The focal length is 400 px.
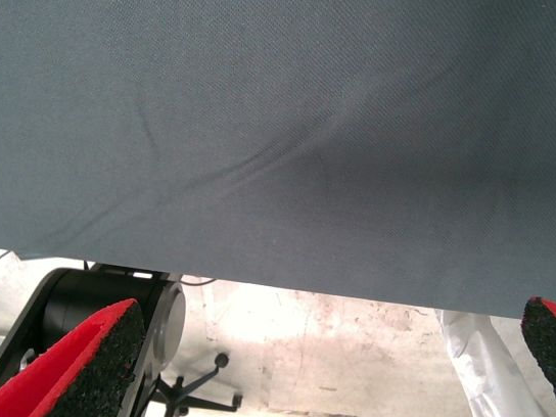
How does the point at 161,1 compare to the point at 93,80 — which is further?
the point at 93,80

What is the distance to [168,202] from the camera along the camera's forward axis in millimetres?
197

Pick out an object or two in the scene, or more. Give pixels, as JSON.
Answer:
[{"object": "black stand", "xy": [189, 398]}]

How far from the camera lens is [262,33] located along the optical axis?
0.474 feet

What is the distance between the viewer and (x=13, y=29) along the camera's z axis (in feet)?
0.502

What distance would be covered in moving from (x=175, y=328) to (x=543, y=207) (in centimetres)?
49.3

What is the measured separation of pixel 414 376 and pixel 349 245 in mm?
2123

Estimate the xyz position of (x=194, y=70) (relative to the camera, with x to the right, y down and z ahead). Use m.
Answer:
(-0.032, -0.053, 0.155)

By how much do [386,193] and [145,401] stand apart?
1.432 ft

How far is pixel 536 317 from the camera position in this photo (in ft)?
0.285

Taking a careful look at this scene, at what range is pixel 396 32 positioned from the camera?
0.139 m

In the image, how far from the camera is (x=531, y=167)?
6.49 inches

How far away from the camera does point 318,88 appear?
15.5cm

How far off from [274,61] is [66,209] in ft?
0.435

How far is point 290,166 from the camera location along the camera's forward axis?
177 mm

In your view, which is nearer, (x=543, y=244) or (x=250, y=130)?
(x=250, y=130)

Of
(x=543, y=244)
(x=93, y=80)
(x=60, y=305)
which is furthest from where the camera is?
(x=60, y=305)

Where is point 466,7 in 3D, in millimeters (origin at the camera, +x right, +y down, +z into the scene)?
(64, -68, 131)
